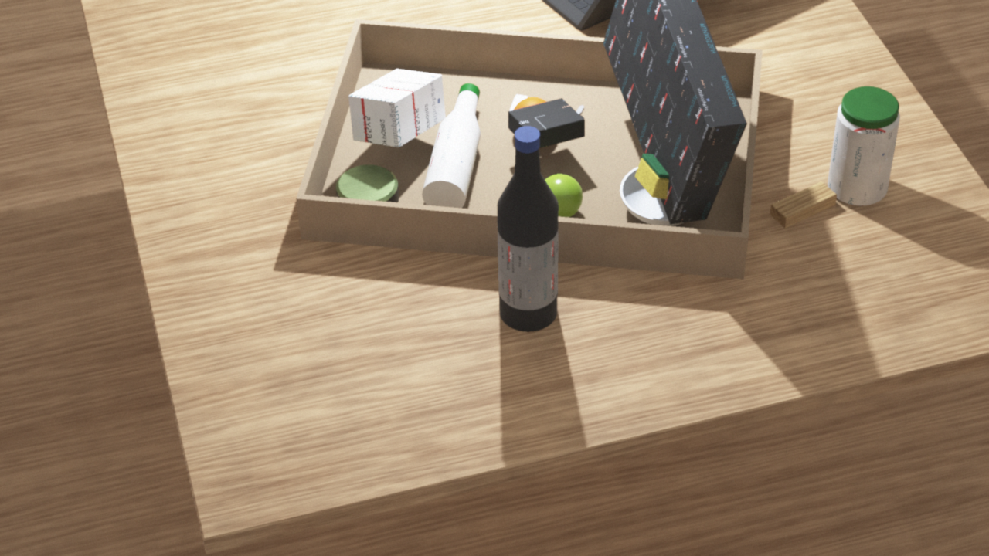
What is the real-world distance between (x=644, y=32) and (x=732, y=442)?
99.6 cm

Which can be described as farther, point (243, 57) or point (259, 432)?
point (243, 57)

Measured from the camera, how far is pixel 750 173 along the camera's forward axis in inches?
99.76

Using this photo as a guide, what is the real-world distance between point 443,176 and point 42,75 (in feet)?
5.777

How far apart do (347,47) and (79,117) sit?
1.358 m

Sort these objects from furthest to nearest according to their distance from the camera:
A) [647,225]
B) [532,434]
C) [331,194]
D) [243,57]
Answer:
[243,57] > [331,194] > [647,225] > [532,434]

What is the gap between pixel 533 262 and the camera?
234.7 centimetres

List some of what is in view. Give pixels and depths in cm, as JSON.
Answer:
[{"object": "jar", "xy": [864, 145], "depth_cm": 251.2}, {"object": "block", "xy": [803, 205], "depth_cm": 256.8}]

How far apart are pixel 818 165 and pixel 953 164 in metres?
0.190

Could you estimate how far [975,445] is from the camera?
10.698 feet

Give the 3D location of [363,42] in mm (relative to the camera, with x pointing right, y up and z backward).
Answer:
(-195, 351, -2812)

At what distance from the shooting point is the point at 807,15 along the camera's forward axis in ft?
9.535

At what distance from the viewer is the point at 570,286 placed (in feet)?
8.177

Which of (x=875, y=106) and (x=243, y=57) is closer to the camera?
(x=875, y=106)

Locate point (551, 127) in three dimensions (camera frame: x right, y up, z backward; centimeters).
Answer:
(7.8, 20.6, -258.6)

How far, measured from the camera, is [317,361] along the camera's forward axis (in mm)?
2403

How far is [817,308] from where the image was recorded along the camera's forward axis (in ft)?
8.055

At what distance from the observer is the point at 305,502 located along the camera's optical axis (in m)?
2.240
